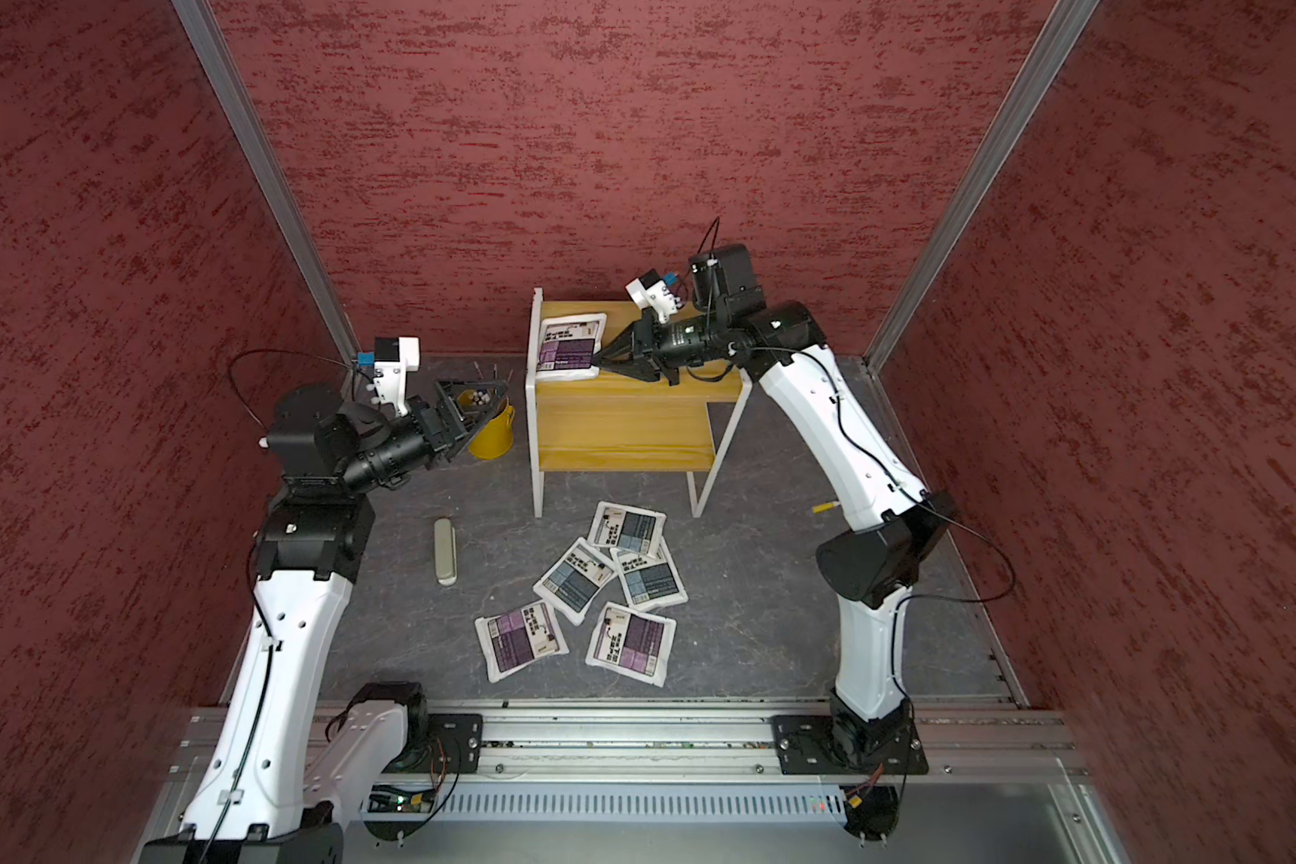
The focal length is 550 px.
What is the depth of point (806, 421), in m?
0.55
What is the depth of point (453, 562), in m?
0.91
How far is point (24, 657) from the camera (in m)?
0.54
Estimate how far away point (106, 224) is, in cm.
63.0
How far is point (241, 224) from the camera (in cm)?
88.1
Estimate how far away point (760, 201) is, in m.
0.98
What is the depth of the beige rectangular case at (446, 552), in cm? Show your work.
Actual size ~ 11.2 cm
Endpoints: (446, 517), (446, 586)
Size in the image = 586 - 517 = 69 px
Distance = focal length * actual size / size in the image = 550 * 11.2 / 69 = 89.3 cm
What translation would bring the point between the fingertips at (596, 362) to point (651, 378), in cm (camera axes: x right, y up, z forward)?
6.9, -2.3, -3.6
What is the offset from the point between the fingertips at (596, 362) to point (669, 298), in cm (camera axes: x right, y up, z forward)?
9.5, 8.2, -1.9
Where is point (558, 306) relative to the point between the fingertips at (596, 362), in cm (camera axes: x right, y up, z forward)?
-5.7, 9.7, 11.9
